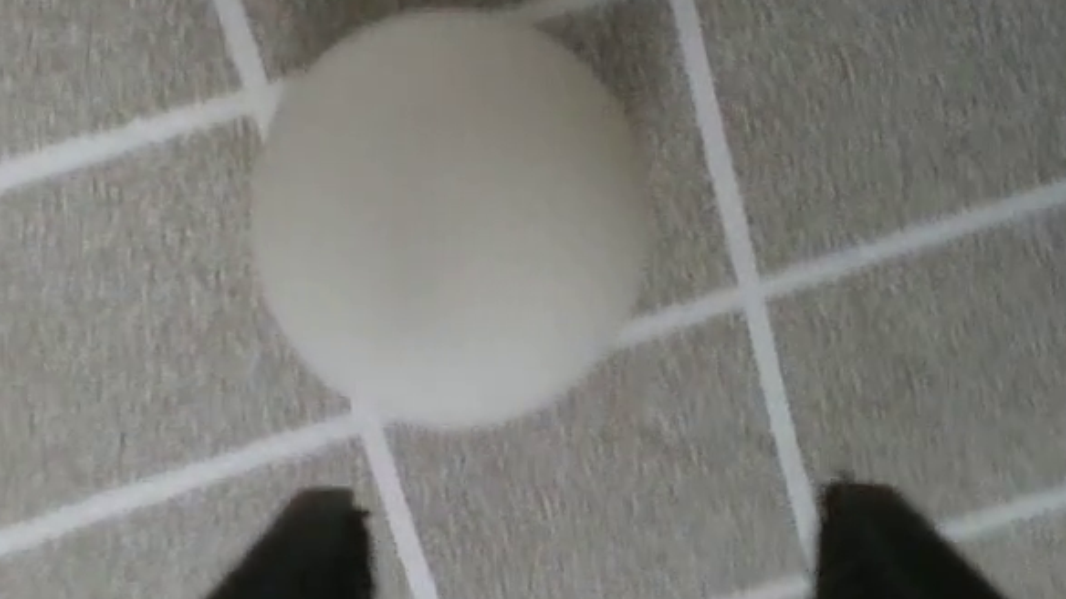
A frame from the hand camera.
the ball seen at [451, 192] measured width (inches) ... 1.5
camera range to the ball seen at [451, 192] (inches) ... 6.0
